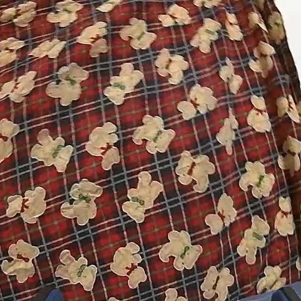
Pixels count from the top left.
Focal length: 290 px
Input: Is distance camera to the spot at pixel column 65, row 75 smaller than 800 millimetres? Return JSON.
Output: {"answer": true}
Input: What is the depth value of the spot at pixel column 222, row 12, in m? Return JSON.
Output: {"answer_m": 0.582}
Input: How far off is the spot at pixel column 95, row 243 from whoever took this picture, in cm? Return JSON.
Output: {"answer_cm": 46.8}
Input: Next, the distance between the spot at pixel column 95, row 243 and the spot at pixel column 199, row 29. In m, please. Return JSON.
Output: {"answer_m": 0.483}
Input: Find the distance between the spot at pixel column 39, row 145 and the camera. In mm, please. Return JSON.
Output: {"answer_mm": 475}
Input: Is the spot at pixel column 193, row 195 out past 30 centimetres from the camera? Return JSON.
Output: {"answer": true}
